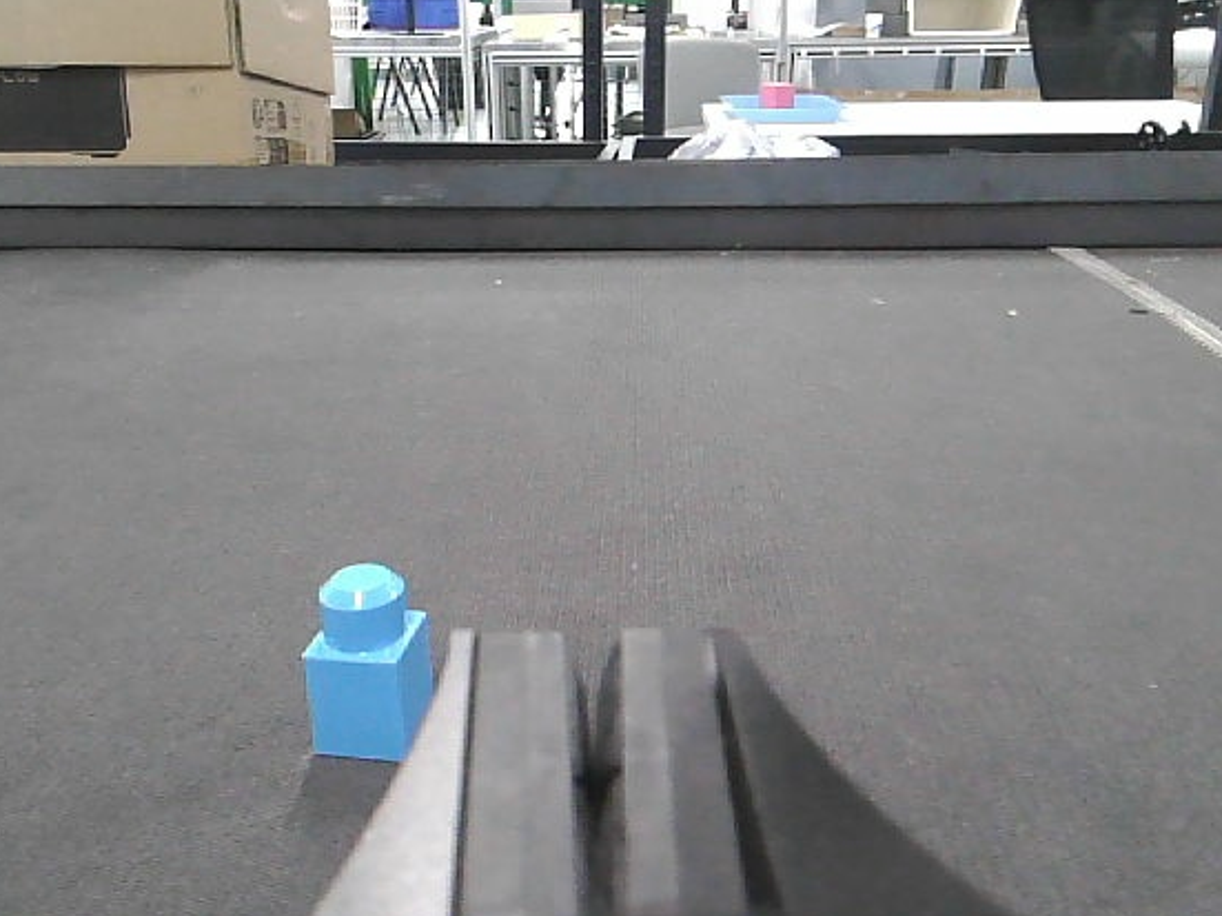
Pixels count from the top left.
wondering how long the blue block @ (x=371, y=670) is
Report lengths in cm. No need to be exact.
~6 centimetres

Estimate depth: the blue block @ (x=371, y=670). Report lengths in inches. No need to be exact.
~14 inches

